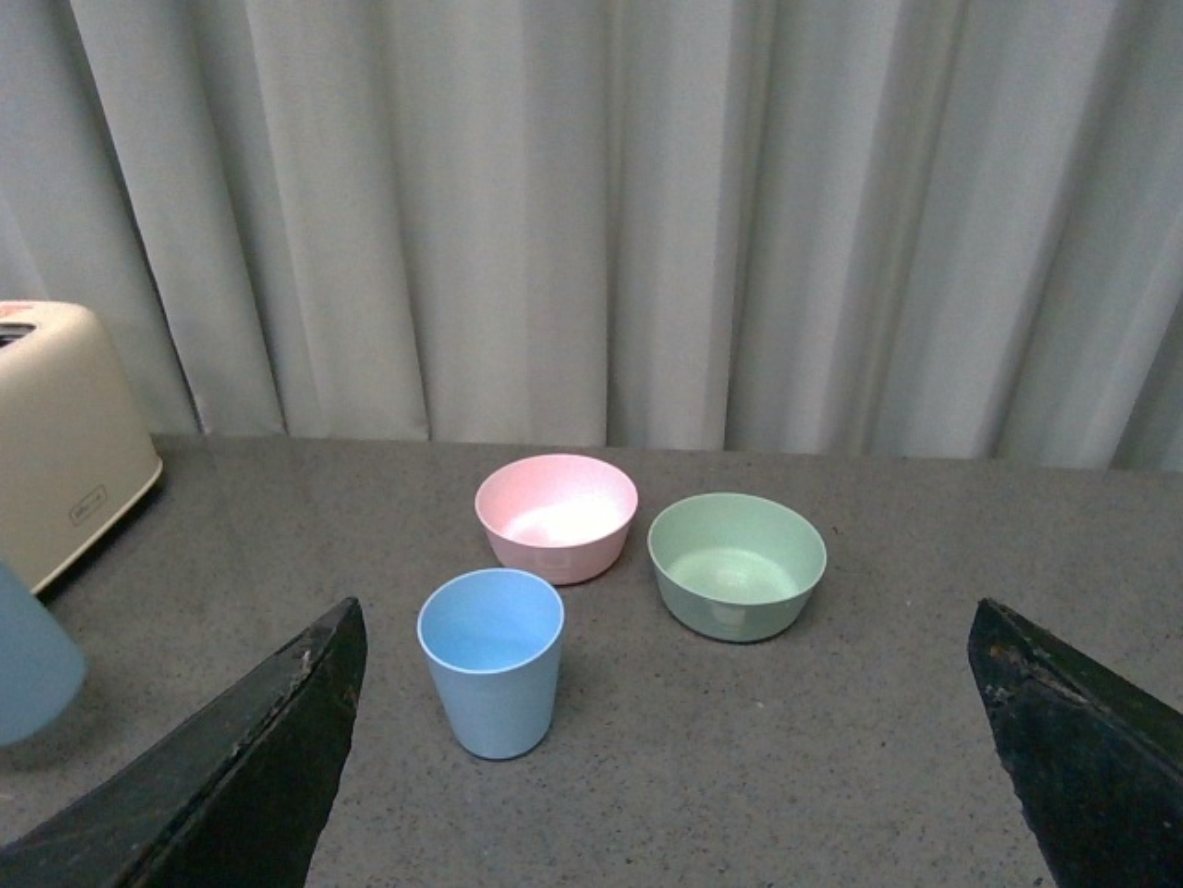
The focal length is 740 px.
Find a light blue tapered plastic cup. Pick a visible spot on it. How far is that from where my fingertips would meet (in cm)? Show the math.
Where the fingertips would meet: at (650, 618), depth ≈ 10.0 cm
Light blue tapered plastic cup: at (490, 624), depth ≈ 42.8 cm
Forward = object depth - fingertip depth = 42.8 - 10.0 = 32.8 cm
Right of the fingertips ≈ -6.7 cm
Down from the fingertips ≈ 7.7 cm
Total distance = sqrt(forward^2 + right^2 + down^2) = sqrt(32.8^2 + (-6.7)^2 + 7.7^2) = 34.4 cm
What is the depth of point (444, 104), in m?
0.558
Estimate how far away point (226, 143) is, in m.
0.593
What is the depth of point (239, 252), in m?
0.629
